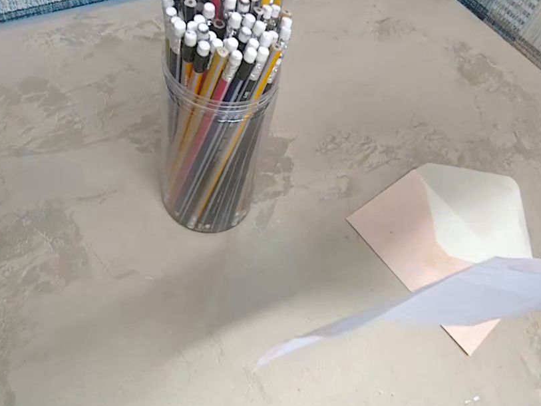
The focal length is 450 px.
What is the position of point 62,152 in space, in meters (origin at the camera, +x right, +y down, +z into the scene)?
(-0.193, -0.044, 0.425)

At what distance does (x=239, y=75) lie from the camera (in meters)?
0.275

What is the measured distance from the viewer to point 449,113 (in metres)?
0.572

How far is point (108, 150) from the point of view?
43.6cm

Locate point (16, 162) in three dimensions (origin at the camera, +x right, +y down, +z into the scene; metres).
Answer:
(-0.227, -0.033, 0.410)

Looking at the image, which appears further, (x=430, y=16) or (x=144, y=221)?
(x=430, y=16)

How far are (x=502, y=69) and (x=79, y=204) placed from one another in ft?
1.968

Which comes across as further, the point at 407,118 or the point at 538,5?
the point at 538,5

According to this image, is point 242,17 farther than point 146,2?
No

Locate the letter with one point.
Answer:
[453, 299]

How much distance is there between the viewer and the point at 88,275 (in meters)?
0.365

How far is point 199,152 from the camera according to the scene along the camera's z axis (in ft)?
1.089

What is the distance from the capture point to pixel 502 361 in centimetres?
39.1

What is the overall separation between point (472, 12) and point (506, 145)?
28.1 centimetres

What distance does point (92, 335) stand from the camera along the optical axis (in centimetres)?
34.0

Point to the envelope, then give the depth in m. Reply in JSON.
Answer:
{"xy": [404, 237], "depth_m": 0.446}

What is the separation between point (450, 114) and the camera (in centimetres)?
57.1

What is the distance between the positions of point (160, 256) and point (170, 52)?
168 millimetres

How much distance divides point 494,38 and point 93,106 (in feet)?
1.975
